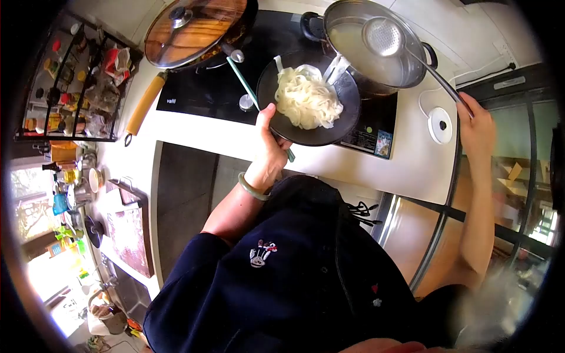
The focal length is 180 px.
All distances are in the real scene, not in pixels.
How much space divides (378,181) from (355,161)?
0.330 ft

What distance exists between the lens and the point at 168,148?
60.3 centimetres

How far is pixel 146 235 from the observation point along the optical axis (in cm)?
51.5

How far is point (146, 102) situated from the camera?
27.7cm

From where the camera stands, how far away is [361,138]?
0.497 m

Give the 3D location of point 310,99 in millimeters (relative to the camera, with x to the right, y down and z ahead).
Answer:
(40, -130, 316)

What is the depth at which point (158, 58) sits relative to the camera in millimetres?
298

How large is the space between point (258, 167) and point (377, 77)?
0.392 meters

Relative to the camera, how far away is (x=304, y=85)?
1.042 ft

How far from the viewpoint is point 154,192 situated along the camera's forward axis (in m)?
0.548

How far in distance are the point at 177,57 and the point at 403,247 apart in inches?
70.56

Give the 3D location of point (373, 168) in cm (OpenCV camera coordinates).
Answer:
(25.9, -0.5, 51.2)

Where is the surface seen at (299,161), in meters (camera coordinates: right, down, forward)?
(0.032, -0.024, 0.529)

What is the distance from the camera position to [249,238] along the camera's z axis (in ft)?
0.770

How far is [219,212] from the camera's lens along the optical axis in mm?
318

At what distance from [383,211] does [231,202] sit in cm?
132.0
